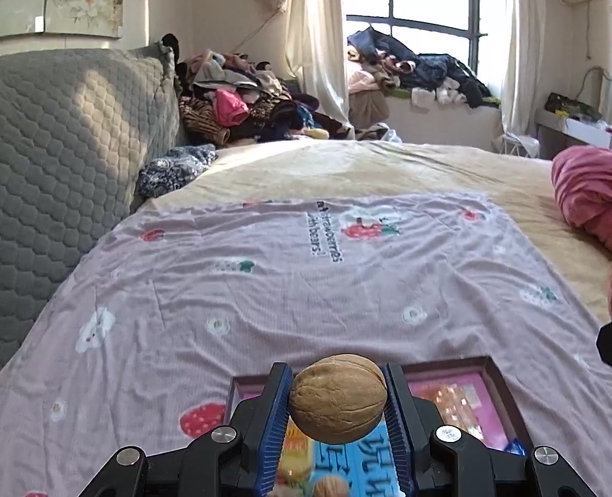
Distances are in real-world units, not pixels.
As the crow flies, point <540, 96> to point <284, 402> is 3.32 m.
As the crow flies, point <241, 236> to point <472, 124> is 2.58 m.
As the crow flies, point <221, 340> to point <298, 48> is 2.27 m.
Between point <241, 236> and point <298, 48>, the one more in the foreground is point <241, 236>.
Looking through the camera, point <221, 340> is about 0.41 m away.
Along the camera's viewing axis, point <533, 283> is 0.47 m out.
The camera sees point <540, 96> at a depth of 2.19 m.
